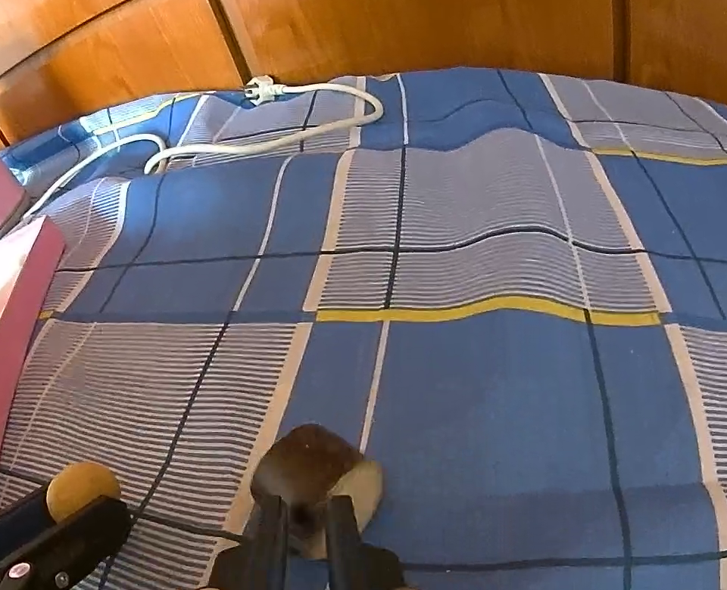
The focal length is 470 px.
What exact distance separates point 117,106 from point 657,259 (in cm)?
54.0

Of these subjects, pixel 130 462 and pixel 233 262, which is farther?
pixel 233 262

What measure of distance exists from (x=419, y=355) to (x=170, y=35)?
0.441 meters

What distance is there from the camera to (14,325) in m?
0.226

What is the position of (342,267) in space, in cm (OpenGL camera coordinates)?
(-1.0, 1.4, -23.8)

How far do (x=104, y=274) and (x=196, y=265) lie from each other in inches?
3.00

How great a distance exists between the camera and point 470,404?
0.544 feet

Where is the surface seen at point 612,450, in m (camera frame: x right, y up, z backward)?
(0.089, -0.050, -0.141)

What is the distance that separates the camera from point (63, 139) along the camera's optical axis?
473 millimetres

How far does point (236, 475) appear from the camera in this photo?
6.20 inches

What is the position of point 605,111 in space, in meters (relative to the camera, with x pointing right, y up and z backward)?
(0.198, 0.157, -0.324)

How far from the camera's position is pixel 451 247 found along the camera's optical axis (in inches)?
9.09

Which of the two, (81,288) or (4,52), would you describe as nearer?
(81,288)

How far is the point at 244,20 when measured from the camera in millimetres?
406

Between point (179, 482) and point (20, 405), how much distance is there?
12.8 centimetres

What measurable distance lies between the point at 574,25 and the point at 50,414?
1.714 ft

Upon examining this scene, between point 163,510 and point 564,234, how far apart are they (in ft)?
0.722

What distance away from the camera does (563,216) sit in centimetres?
22.9

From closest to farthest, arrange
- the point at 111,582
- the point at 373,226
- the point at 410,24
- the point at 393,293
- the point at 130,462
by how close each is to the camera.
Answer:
the point at 111,582
the point at 130,462
the point at 393,293
the point at 373,226
the point at 410,24

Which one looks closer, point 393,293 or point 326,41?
point 393,293

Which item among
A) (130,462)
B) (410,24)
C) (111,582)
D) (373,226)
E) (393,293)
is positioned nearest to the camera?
(111,582)

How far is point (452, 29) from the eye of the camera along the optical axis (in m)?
0.395

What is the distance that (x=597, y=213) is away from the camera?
9.22 inches
